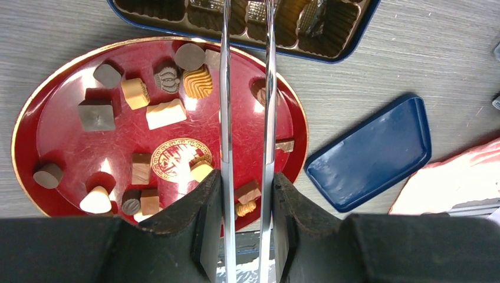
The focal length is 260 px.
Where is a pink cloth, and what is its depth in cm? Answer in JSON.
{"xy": [457, 181], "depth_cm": 52.9}
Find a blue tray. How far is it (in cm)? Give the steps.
Pixel: (379, 153)
Endpoints: (320, 192), (427, 121)
Size in pixels = √((427 - 320)² + (192 - 121)²) = 128 px
Physical size ≈ 19.2 cm
Depth = focal length × physical size / size in pixels = 260 × 19.2 / 128 = 39.0 cm
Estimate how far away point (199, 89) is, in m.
0.233
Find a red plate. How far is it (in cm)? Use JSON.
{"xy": [91, 153], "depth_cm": 26.7}
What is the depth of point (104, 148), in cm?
26.7
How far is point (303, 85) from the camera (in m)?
0.288
